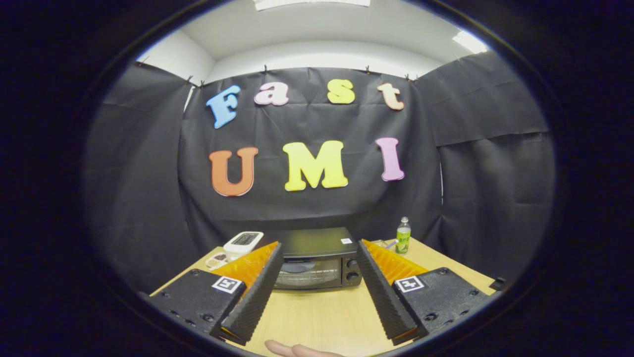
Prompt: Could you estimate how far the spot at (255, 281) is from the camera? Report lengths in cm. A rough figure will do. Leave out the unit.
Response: 8

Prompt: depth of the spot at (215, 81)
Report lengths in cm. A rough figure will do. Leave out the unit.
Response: 86

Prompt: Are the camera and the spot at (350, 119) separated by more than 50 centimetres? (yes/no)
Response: yes

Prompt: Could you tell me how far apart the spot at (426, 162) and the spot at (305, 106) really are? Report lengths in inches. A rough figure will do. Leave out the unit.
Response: 35

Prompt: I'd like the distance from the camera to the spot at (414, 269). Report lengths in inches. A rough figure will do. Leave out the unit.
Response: 3

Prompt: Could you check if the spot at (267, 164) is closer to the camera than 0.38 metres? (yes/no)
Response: no

